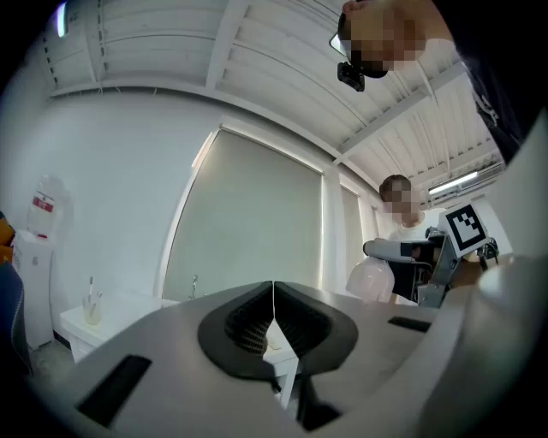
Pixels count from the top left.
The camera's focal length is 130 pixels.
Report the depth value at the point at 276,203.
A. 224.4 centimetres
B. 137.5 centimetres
B
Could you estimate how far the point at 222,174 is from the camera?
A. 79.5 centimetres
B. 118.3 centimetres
B
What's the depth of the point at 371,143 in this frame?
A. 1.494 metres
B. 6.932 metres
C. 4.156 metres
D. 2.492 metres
A
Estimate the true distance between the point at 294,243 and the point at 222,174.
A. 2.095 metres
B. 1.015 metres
B
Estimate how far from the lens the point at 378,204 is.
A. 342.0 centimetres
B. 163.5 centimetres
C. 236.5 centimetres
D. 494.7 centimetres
C
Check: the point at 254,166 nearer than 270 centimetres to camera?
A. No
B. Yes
B
